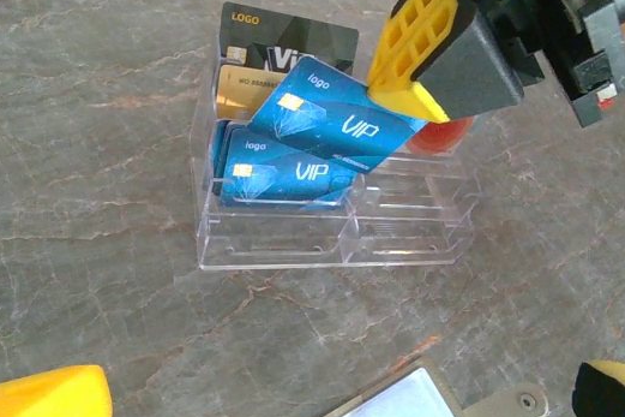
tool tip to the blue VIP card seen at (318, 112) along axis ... 6.6 inches.
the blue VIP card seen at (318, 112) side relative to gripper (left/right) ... Left.
